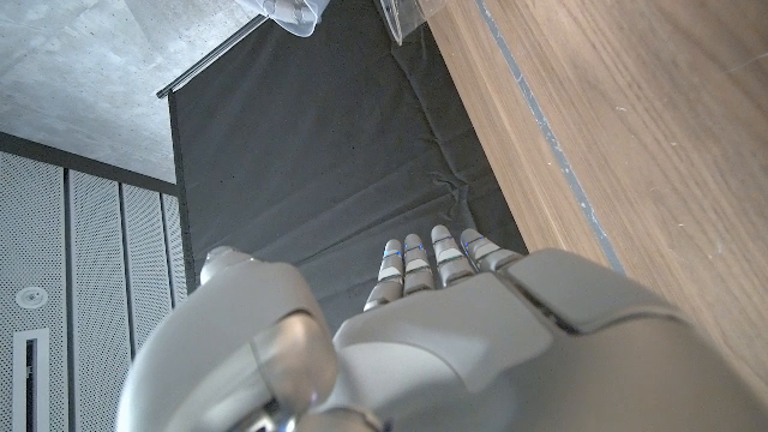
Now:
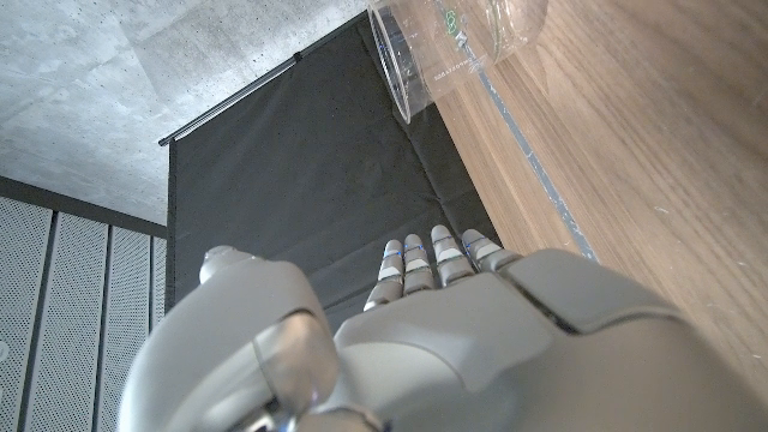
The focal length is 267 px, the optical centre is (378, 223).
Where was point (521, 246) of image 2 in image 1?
[513, 178]
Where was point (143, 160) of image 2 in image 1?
[143, 114]
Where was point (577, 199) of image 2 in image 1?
[560, 116]
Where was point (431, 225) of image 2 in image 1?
[429, 165]
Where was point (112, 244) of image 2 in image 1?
[124, 201]
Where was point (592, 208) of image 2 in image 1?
[571, 121]
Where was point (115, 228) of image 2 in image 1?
[125, 185]
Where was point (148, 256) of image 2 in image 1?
[160, 213]
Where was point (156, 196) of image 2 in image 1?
[160, 152]
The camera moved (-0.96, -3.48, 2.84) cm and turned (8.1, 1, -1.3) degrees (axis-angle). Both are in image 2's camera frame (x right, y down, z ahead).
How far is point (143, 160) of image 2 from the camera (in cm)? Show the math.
Match in image 1: (143, 114)
Lens distortion: small, but non-square pixels can throw off triangulation
Estimated depth: about 114.2 cm
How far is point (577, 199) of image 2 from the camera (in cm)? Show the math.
Match in image 1: (560, 116)
Lens distortion: small, but non-square pixels can throw off triangulation
Estimated depth: about 24.9 cm
